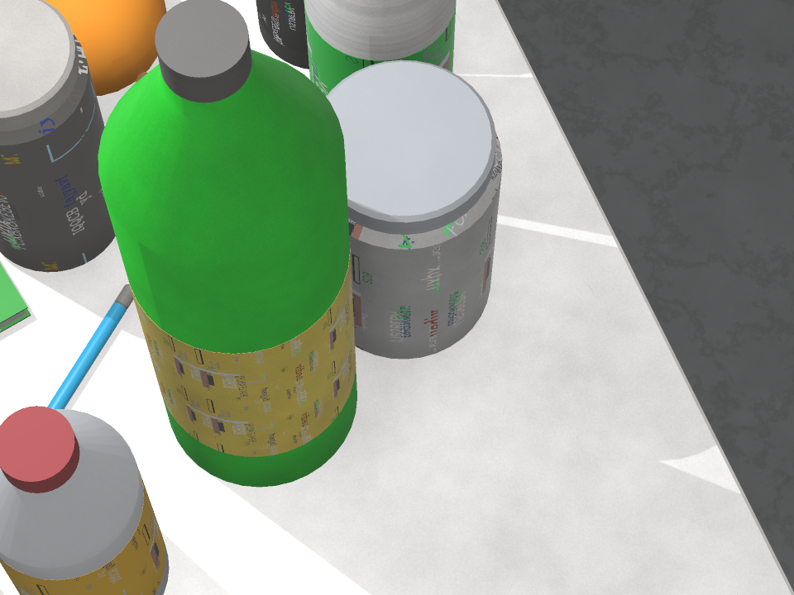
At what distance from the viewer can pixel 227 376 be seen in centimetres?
78.1

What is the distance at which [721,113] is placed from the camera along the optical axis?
6.681ft

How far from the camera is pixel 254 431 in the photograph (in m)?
0.84

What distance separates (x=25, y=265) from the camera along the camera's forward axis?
937 mm

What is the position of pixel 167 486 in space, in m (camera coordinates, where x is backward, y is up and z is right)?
(-0.901, -0.086, -0.104)

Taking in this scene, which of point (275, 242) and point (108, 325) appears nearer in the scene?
point (275, 242)

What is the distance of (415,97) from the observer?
2.696ft

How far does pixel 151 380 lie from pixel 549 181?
0.706ft

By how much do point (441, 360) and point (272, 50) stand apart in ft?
0.62

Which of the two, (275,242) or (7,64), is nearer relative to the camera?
(275,242)

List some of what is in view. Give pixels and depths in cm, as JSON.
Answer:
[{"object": "jar", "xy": [418, 205], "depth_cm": 80.1}]

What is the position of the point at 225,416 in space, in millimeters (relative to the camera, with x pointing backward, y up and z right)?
(-822, -49, -71)

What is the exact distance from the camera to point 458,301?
88.1 cm

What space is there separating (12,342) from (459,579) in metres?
0.24

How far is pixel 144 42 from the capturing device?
37.19 inches

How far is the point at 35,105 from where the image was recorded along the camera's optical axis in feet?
2.67

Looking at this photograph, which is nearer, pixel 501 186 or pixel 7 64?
pixel 7 64

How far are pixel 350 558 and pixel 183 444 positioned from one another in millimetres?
91
